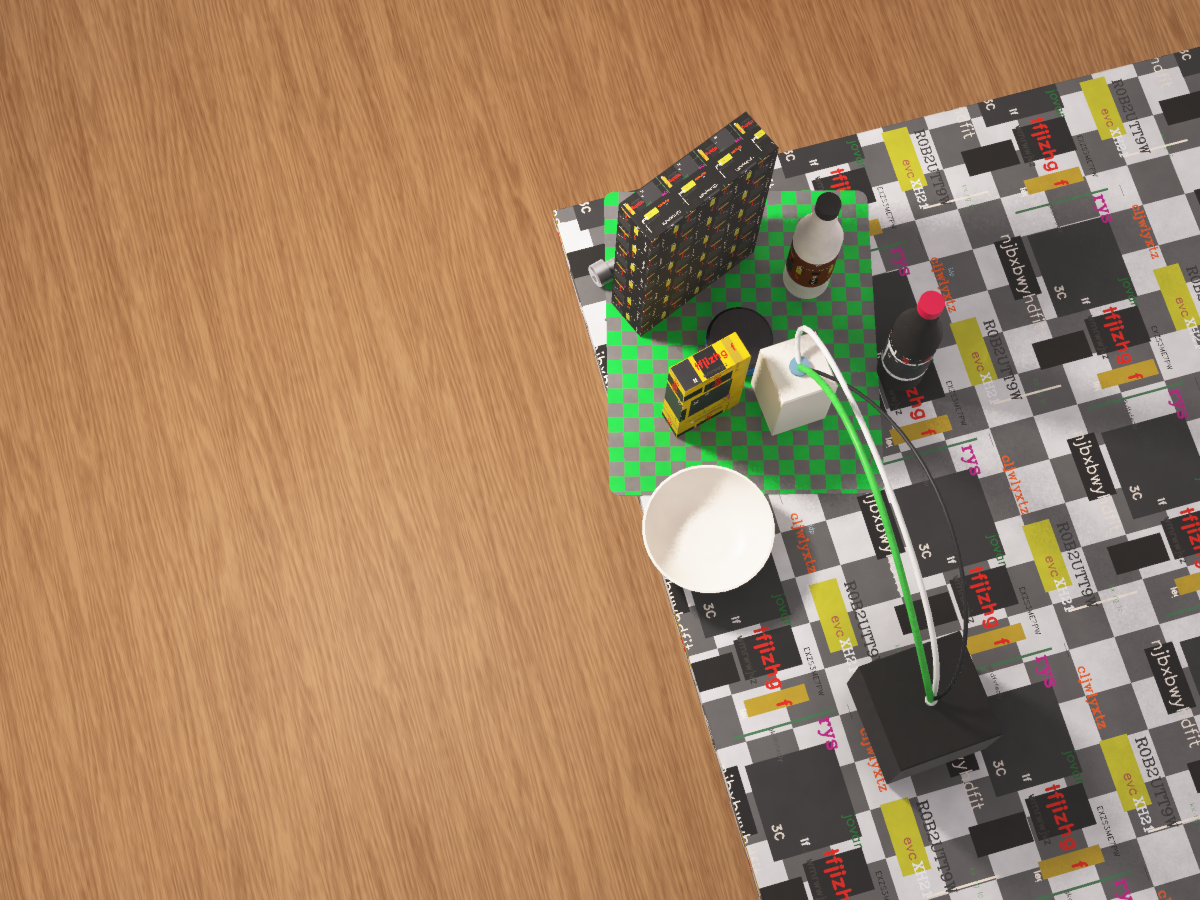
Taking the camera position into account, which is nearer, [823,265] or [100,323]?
[823,265]

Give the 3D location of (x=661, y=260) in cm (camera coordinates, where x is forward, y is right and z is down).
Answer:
(241.6, 7.2, -22.3)

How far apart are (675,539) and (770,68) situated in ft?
4.821

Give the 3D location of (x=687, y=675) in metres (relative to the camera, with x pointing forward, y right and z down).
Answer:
(3.415, 0.145, 0.374)

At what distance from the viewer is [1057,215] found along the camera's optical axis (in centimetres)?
269.1

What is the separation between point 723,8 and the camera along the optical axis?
3.787m

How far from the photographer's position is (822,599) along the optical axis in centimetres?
253.0

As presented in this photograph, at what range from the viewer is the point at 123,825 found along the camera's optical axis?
10.895 feet

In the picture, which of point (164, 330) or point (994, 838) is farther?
point (164, 330)

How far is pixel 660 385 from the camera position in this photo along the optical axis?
8.555ft

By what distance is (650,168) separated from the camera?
368.8 centimetres

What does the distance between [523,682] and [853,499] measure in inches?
39.35

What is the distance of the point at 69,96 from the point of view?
145.85 inches

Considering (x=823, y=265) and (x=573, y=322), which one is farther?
(x=573, y=322)

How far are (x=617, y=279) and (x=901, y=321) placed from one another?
13.90 inches

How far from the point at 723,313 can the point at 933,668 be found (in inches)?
21.22

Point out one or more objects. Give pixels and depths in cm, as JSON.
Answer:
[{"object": "bottle", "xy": [912, 343], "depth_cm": 246.9}]

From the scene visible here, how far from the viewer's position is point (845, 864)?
95.86 inches
